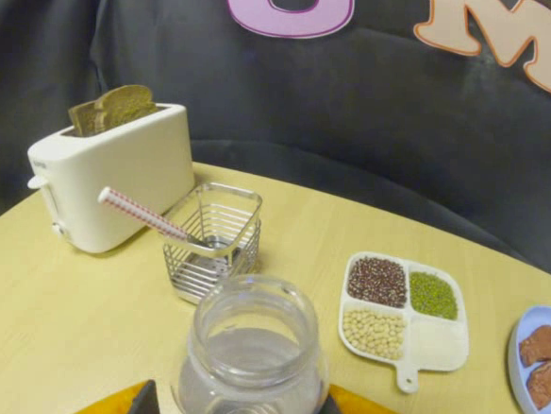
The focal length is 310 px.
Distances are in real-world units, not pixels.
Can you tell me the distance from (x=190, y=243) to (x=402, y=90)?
48.6 cm

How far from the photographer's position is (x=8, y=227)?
383mm

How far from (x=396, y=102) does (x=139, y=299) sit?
543 mm

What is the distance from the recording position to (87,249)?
1.086 ft

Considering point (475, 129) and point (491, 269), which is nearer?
point (491, 269)

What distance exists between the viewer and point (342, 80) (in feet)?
1.77

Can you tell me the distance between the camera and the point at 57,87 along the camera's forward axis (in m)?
0.64

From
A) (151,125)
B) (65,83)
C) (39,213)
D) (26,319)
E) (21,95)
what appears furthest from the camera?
(65,83)

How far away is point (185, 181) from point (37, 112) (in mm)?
577

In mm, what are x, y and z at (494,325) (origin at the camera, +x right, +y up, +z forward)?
(264, -137, 270)

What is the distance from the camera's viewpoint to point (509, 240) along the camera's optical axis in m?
0.49

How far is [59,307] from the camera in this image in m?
0.27

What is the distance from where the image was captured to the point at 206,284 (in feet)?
0.93

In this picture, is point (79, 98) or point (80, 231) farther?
point (79, 98)

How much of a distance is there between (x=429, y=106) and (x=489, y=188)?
0.20 meters

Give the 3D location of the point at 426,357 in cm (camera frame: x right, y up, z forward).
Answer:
(14.6, -14.8, 22.8)

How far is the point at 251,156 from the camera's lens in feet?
2.36
